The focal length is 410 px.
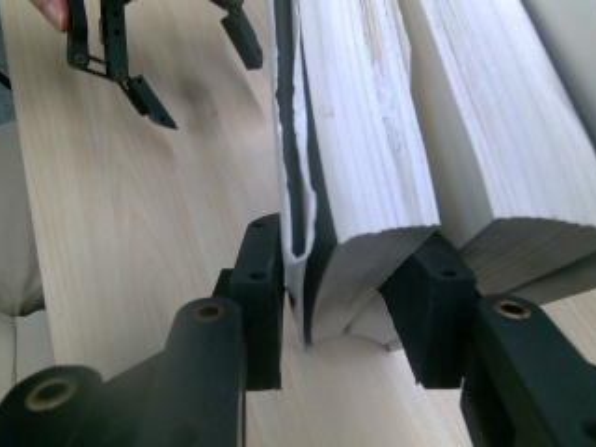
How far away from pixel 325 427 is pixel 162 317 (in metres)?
0.122

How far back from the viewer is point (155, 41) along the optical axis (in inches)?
13.67

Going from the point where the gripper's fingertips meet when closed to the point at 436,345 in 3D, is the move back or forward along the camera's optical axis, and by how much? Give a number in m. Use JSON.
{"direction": "back", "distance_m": 0.035}

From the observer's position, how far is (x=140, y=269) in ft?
0.904

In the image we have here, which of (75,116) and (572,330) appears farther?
(75,116)

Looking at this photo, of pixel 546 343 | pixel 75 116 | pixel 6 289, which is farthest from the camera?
pixel 6 289

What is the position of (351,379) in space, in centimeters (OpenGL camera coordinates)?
(3.3, -9.5, -24.7)

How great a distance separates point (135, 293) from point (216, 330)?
0.745ft

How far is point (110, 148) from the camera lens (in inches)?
12.22

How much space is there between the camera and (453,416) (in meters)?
0.237

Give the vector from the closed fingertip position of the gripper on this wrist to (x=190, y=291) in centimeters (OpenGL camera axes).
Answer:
(-8.0, -3.9, -15.7)

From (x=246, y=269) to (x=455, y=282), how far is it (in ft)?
0.128

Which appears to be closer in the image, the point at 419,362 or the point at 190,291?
the point at 419,362

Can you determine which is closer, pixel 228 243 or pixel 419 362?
pixel 419 362

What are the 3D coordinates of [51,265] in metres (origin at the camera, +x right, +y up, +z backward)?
(-0.170, -0.029, -0.277)

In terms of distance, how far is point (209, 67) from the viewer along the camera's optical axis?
33.5cm

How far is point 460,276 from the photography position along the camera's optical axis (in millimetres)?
73

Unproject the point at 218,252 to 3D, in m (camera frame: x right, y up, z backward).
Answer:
(-0.054, -0.020, -0.279)

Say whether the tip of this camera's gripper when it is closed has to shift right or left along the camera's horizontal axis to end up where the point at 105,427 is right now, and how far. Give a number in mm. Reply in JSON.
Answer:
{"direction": "left", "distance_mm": 35}

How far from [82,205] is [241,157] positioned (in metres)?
0.120

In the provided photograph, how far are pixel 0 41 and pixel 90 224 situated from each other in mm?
1274

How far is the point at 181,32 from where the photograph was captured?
0.351 m

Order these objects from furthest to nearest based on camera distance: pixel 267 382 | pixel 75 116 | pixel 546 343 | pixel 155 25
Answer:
pixel 155 25
pixel 75 116
pixel 267 382
pixel 546 343

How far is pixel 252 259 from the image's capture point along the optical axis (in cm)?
8.4

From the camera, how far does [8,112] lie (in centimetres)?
110.7

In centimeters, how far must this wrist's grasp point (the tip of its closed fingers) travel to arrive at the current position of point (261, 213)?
17.9

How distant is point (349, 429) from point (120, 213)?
0.210 metres
